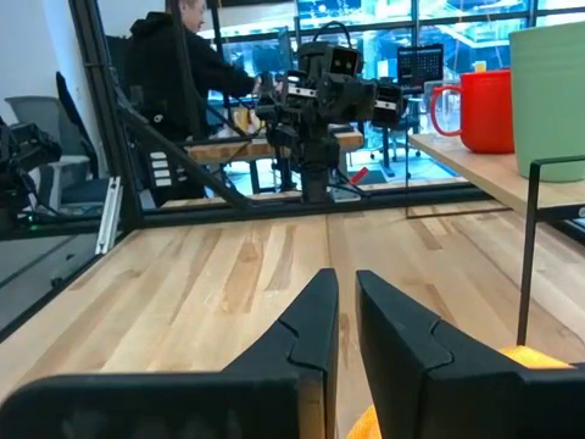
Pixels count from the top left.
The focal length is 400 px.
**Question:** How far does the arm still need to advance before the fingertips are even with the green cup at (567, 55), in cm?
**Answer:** 22.1 cm

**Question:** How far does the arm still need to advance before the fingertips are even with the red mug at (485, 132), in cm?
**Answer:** 36.5 cm

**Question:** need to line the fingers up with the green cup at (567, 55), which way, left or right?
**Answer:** right

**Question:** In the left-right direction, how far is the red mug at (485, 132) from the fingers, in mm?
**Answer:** 182 mm to the right

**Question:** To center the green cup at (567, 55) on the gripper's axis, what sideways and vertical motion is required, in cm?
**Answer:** 17.5 cm to the right and 6.7 cm up

